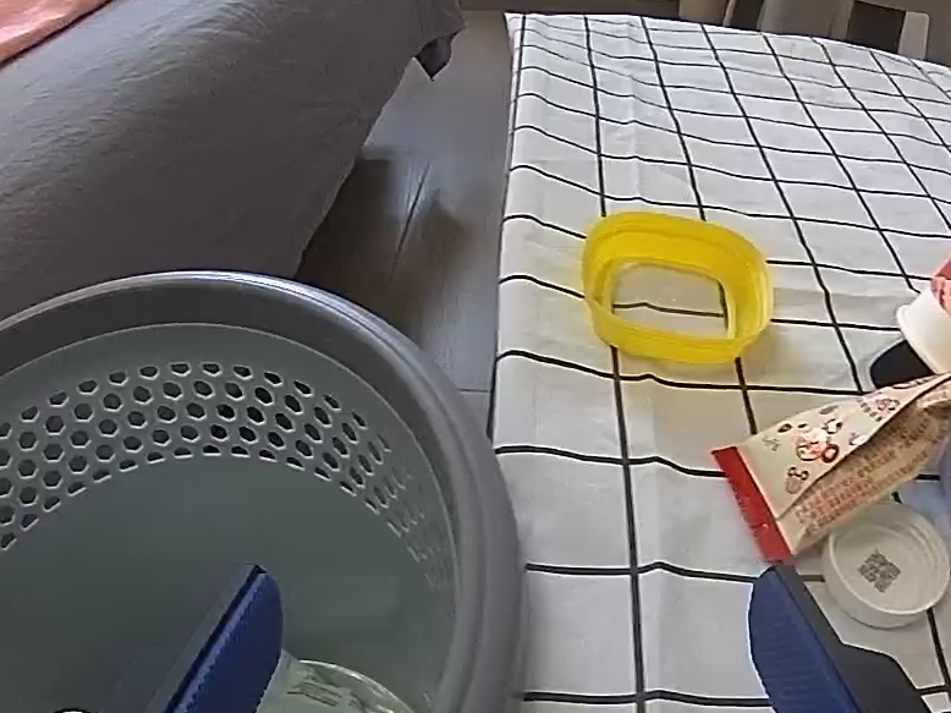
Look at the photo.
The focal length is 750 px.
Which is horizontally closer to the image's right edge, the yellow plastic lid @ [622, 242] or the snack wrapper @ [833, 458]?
the snack wrapper

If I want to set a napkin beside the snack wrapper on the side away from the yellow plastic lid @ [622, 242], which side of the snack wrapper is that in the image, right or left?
right

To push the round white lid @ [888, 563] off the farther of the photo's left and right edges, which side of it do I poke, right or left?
right

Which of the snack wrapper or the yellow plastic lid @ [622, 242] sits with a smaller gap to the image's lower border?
the snack wrapper

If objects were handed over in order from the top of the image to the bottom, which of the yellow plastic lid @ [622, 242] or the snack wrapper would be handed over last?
the snack wrapper

